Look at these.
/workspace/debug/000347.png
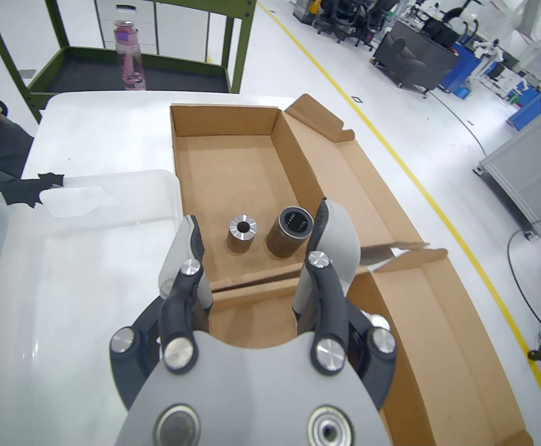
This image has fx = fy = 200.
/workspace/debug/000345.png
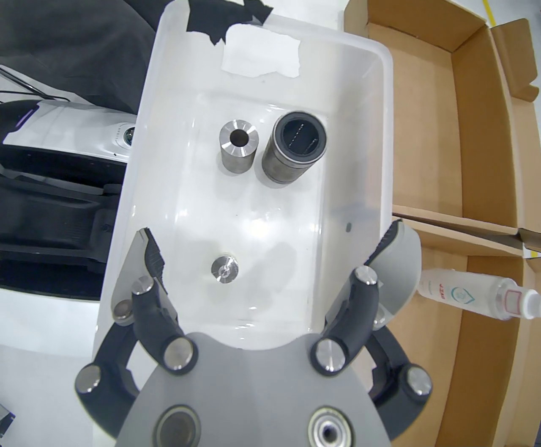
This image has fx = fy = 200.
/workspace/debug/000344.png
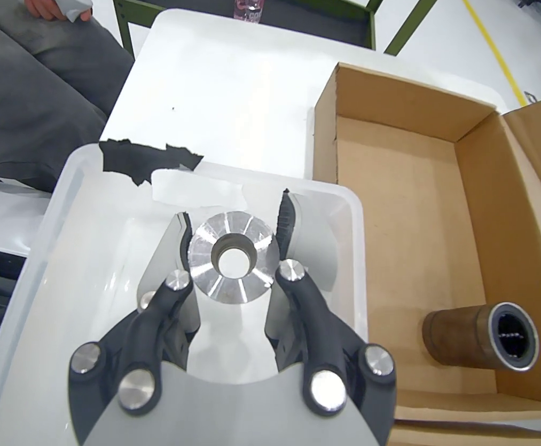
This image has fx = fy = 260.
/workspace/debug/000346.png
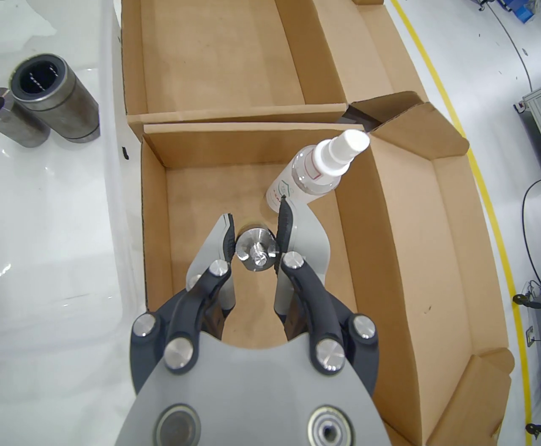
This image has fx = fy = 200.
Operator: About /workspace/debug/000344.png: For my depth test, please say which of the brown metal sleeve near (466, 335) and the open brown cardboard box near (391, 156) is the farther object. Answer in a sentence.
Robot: Between the open brown cardboard box near (391, 156) and the brown metal sleeve near (466, 335), the one that lies farther from the camera is the open brown cardboard box.
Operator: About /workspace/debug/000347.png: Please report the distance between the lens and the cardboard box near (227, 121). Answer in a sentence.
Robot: The cardboard box near (227, 121) appears at a camera distance of 39.9 centimeters.
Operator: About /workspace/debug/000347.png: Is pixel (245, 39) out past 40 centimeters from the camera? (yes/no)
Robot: yes
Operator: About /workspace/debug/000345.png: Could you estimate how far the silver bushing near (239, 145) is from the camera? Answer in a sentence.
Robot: The distance between the lens and the silver bushing near (239, 145) is 20.4 centimeters.
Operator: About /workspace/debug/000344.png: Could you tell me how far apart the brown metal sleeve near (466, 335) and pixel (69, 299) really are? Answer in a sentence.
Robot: The straight-line distance between the brown metal sleeve near (466, 335) and pixel (69, 299) is 32.9 centimeters.
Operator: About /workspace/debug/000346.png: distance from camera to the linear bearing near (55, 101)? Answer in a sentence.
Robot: The camera sees the linear bearing near (55, 101) at a depth of 15.5 centimeters.
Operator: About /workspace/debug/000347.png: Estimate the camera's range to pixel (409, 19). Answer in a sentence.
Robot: The range from the camera to pixel (409, 19) is 262.2 centimeters.
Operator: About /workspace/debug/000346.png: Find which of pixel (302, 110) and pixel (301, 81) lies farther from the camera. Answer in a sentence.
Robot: As for pixel (302, 110) and pixel (301, 81), the farther away is pixel (301, 81).
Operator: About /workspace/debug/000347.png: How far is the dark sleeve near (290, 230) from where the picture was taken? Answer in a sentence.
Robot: The z-distance from the camera to the dark sleeve near (290, 230) is 26.4 centimeters.
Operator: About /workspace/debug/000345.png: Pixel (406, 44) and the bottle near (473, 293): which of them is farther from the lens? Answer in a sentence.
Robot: As for pixel (406, 44) and the bottle near (473, 293), the farther away is pixel (406, 44).
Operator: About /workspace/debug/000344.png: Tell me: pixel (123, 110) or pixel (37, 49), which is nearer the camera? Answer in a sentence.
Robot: In the comparison between pixel (123, 110) and pixel (37, 49), the closer to the camera is pixel (123, 110).
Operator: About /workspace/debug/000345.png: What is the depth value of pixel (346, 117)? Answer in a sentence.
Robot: The distance between the camera and pixel (346, 117) comes out to 22.7 centimeters.
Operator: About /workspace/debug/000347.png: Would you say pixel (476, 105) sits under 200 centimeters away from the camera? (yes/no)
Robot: no
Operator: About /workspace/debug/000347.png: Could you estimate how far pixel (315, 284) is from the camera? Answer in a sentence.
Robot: The depth of pixel (315, 284) is 8.0 centimeters.
